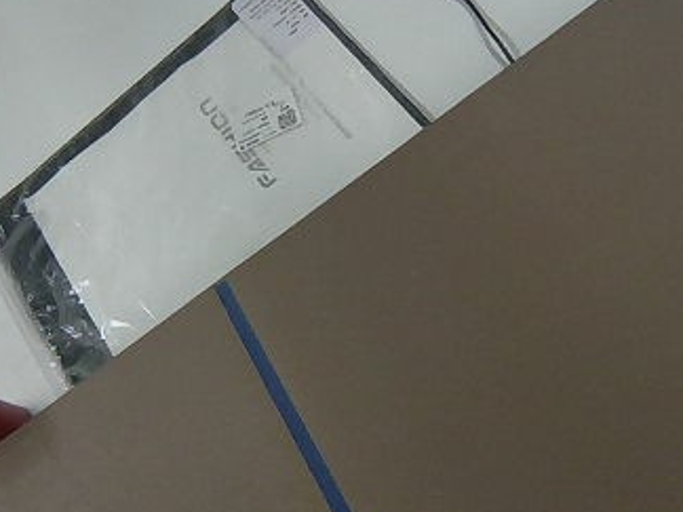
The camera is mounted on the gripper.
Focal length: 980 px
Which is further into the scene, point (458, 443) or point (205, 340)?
point (205, 340)
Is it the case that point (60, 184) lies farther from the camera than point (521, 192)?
Yes
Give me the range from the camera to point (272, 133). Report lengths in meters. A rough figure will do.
0.82
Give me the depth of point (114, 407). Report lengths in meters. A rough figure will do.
0.66
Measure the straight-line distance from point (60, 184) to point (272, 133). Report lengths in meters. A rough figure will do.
0.21
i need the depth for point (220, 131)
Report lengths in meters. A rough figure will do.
0.85
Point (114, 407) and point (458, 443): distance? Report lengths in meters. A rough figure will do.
0.24
